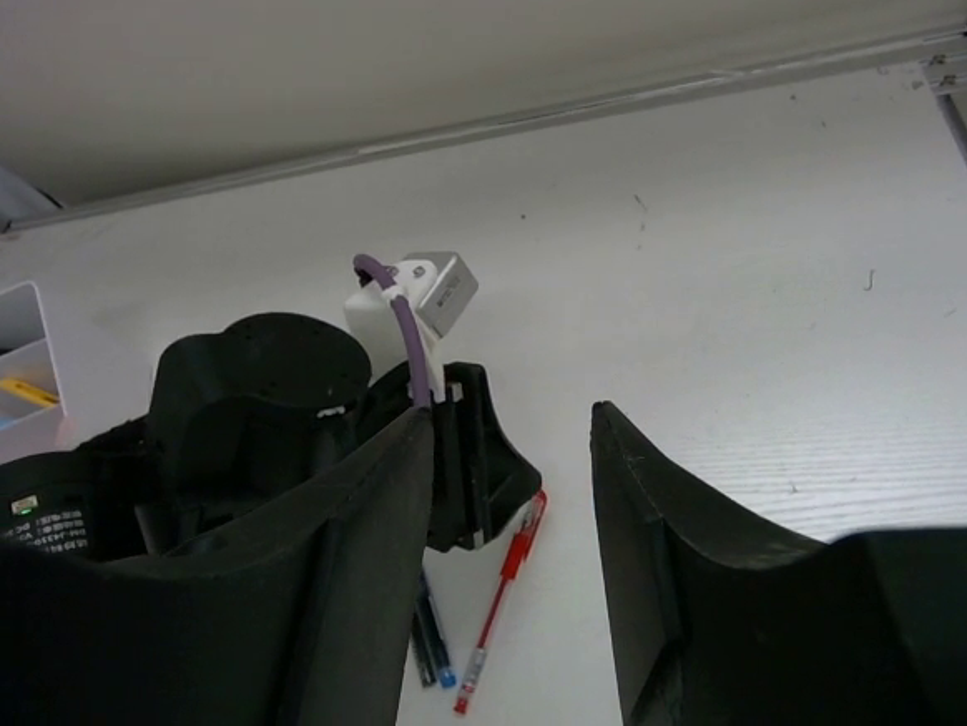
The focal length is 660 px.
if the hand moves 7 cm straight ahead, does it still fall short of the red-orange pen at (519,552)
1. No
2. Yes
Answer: 2. Yes
